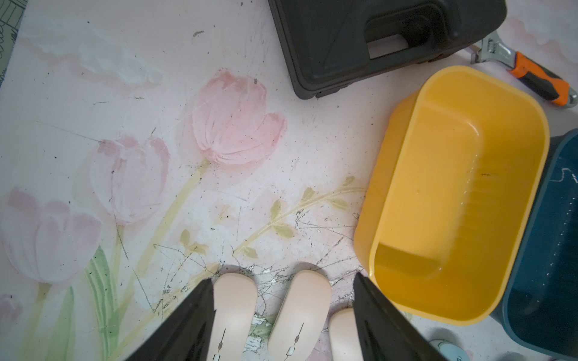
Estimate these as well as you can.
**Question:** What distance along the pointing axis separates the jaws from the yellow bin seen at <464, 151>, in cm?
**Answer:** 19.7 cm

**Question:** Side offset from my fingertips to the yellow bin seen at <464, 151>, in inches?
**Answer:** right by 9.6 in

